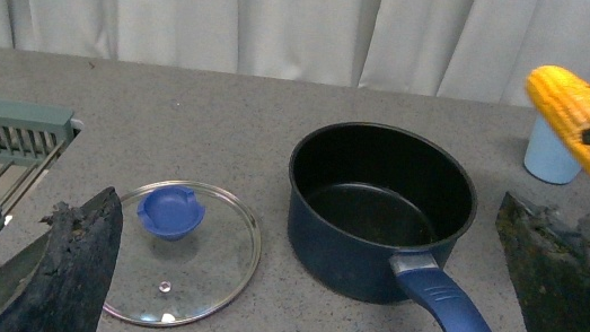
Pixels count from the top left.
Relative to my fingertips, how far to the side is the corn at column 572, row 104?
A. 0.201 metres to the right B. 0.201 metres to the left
A
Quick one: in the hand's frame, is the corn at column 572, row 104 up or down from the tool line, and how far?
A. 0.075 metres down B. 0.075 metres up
A
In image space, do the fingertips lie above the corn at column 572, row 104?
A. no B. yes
A
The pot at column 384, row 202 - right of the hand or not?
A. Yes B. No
A
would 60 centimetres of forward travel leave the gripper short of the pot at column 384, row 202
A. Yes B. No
B
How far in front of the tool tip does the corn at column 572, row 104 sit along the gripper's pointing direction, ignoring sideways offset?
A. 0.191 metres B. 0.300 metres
A
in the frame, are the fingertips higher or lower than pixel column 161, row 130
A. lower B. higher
A
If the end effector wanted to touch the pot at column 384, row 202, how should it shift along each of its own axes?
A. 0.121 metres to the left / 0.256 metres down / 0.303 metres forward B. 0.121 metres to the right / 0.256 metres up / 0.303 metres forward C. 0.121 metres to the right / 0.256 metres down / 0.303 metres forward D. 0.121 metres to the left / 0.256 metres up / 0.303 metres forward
C
